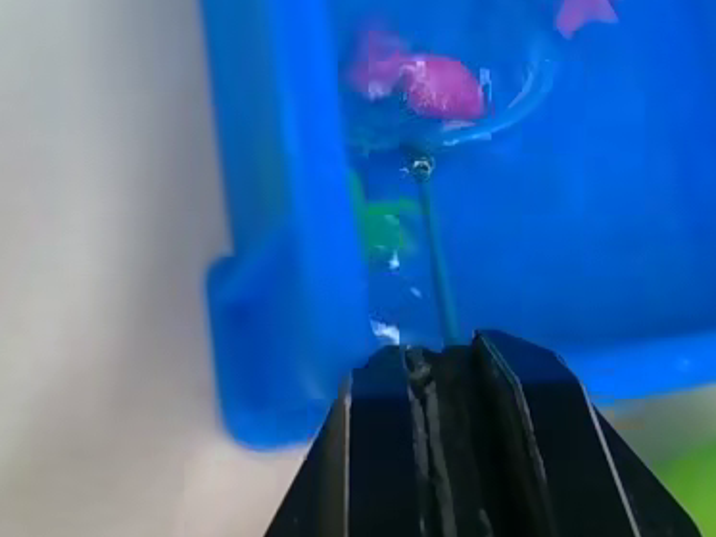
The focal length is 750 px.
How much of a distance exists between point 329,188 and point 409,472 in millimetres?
62

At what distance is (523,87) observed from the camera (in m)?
0.223

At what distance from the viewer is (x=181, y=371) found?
19.1cm

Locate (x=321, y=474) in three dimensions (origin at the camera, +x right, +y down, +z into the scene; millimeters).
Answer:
(-3, 18, 66)

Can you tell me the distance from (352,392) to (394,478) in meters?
0.013

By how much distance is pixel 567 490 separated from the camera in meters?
0.061

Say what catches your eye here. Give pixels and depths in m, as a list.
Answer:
- pink fish (446, 87): 0.206 m

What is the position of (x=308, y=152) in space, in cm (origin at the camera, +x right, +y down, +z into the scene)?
(-0.8, -1.8, 11.8)

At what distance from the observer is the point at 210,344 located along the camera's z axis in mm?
194

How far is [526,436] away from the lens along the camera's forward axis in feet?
0.216

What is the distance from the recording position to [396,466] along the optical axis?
64mm

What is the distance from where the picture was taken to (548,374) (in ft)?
0.244

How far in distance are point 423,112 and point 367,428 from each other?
0.148 metres

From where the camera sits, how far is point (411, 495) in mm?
61
